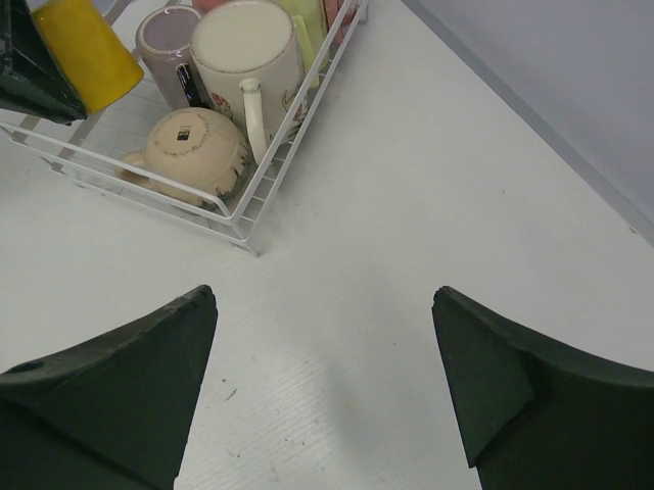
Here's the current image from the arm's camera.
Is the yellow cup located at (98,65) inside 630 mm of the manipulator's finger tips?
Yes.
